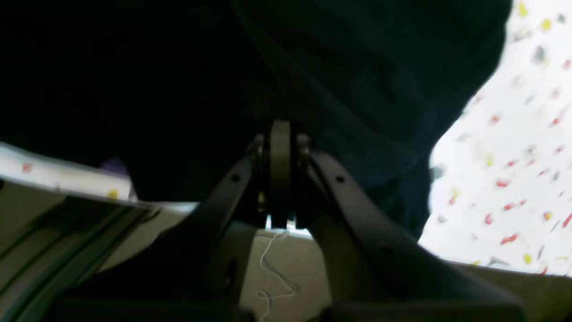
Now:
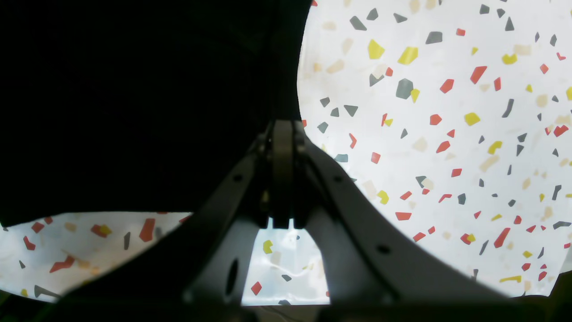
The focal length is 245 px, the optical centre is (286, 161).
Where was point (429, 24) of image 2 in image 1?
out of view
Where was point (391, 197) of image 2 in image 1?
[493, 161]
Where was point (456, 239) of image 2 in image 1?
[536, 214]
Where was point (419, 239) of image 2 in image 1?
[503, 208]
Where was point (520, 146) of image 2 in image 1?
out of view
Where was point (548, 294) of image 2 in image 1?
out of view
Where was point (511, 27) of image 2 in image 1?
out of view
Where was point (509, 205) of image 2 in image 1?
out of view
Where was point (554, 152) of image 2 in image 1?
out of view
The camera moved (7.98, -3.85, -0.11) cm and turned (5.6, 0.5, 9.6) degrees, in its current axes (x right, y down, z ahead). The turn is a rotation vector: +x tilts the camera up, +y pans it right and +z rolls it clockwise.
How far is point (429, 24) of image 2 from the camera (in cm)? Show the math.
Match in image 1: out of view, so can't triangulate
Estimated depth ~ 17.1 cm
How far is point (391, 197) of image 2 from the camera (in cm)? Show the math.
Match in image 1: (493, 161)
Lens distortion: small
Corrected for the turn = (493, 161) rotated by (-5.6, -0.5, -9.6) degrees = (488, 151)
Parallax in x = 488 - 391 = 97 px
Pixels from centre = 488 - 286 = 202 px
Depth = (focal length * move right - pixels from centre * move ahead) / parallax = (245 * 7.98 - 202 * (-0.11)) / 97 = (1955.1 - (-22.22)) / 97 = 1977.32 / 97 = 20.4 cm
